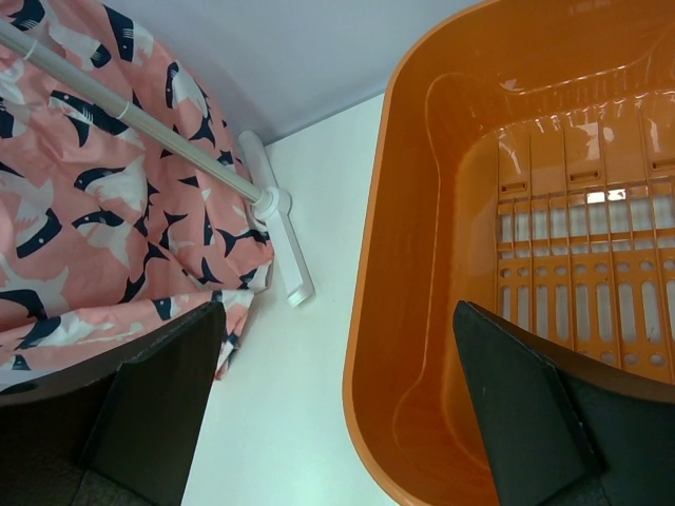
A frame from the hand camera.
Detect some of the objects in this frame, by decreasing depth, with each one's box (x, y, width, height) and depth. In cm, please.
1. white metal rack: [0, 20, 314, 286]; 61.1 cm
2. pink patterned cloth: [0, 0, 272, 370]; 42.4 cm
3. orange plastic basket: [344, 0, 331, 506]; 42.4 cm

